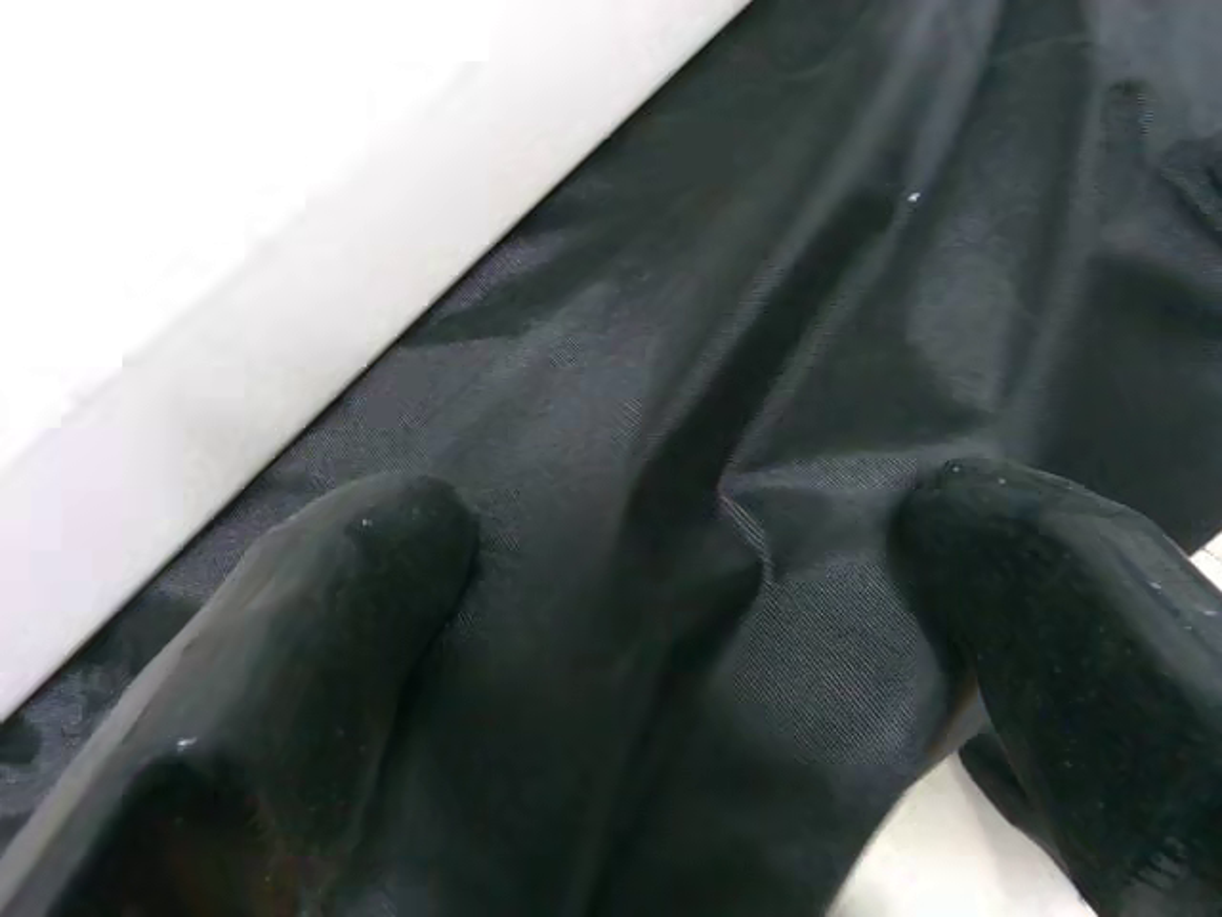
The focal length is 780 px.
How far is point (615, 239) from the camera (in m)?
0.126
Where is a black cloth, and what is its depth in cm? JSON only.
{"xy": [902, 237], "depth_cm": 12.7}
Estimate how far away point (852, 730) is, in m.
0.095
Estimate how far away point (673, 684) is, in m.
0.100
